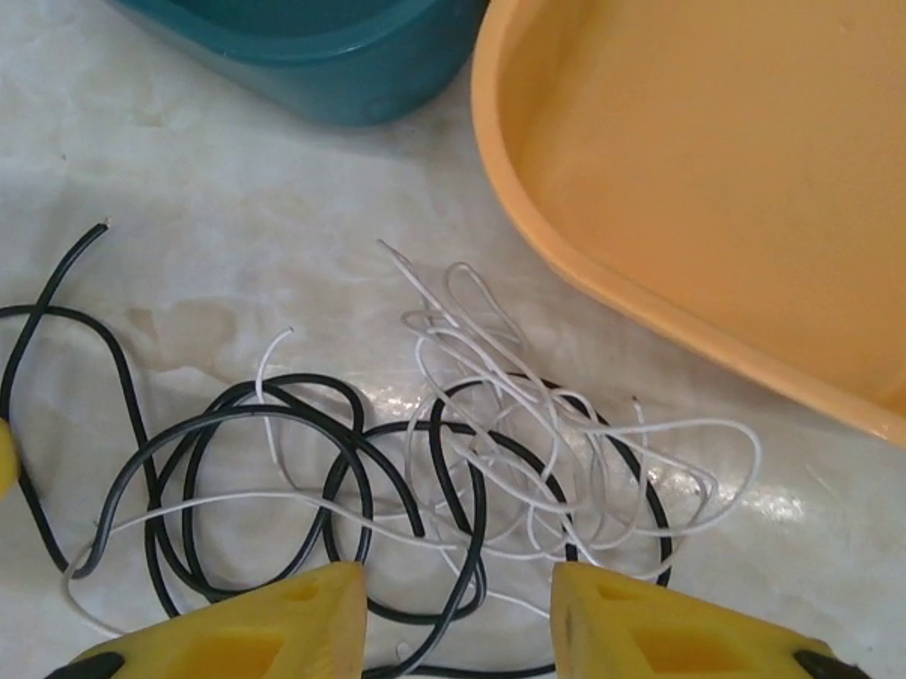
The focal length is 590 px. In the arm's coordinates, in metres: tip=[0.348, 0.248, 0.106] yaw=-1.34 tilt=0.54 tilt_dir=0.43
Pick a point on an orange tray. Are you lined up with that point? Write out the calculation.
Orange tray: pixel (717, 164)
Where the gripper would land: (488, 508)
Gap right in the picture ≈ 0.072 m
Gap up in the picture ≈ 0.104 m
Picture right, in the arm's axes = (cos(yaw), sin(yaw)) = (cos(-1.34), sin(-1.34)) = (0.229, -0.973)
Picture up, in the arm's axes = (-sin(yaw), cos(yaw)) = (0.973, 0.229)
Move = gap right × picture right + gap up × picture up = 0.072 × (0.229, -0.973) + 0.104 × (0.973, 0.229) = (0.118, -0.046) m
Goal = tip + move = (0.348, 0.248) + (0.118, -0.046) = (0.466, 0.202) m
Distance to move = √(0.118² + (-0.046)²) = 0.127 m
Lined up (within 0.02 m)? 0.127 ≥ 0.02, so no
